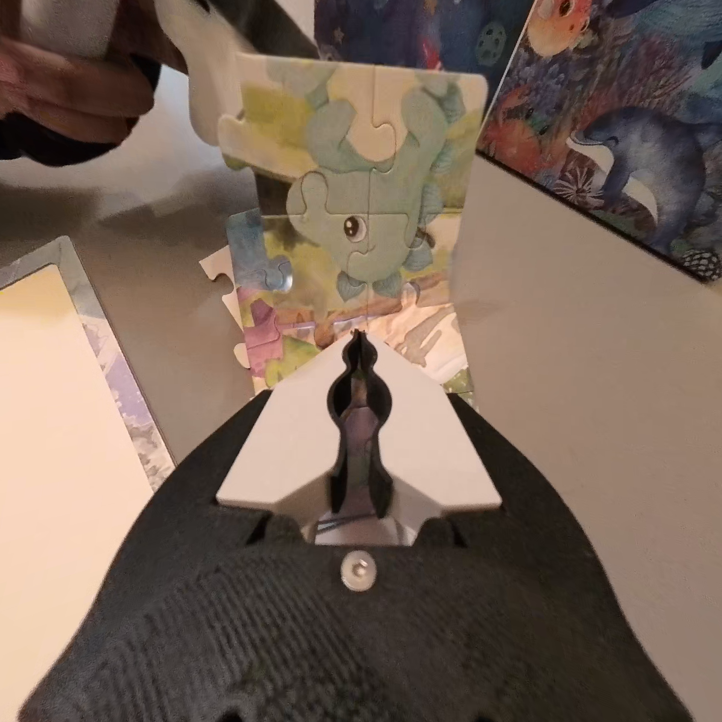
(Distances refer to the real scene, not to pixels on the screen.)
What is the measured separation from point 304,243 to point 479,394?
0.107 meters

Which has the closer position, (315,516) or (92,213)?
(315,516)

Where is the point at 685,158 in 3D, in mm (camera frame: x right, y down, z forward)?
(148, -93, 139)

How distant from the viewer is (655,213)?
0.155 metres

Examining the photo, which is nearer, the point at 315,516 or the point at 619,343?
the point at 315,516

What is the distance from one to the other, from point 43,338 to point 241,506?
0.198 m

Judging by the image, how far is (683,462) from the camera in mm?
134

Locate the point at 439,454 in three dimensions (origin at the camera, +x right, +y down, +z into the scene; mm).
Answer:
(19, 23, 75)

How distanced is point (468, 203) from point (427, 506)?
0.599ft

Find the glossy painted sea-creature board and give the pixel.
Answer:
(609, 129)

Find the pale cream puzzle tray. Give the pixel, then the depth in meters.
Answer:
[50, 410], 0.160 meters

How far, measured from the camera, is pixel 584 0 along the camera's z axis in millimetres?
132

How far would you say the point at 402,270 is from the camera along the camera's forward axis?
147mm

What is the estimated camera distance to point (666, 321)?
0.154 m

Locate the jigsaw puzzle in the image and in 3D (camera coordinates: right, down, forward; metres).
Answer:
[351,219], at (-0.004, -0.058, 0.123)

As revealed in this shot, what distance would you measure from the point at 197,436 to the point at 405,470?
0.404 ft

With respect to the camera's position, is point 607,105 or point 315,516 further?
point 607,105

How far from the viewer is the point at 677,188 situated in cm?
14.5

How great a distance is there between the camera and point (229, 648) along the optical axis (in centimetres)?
4.2

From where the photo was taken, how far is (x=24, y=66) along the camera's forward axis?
0.399 feet
